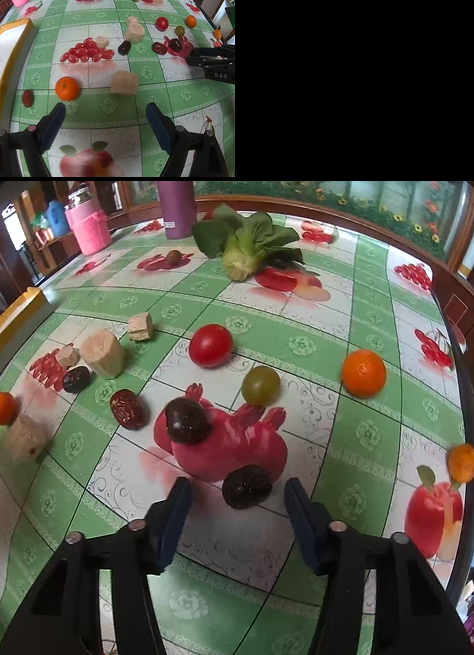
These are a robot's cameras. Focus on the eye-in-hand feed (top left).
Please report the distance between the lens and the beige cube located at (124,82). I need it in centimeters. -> 14.6 cm
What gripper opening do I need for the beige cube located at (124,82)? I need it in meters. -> 0.036 m
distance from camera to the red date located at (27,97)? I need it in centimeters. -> 15.4 cm
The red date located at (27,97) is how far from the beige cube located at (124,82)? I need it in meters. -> 0.150 m
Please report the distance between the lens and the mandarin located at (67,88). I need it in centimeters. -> 14.8 cm
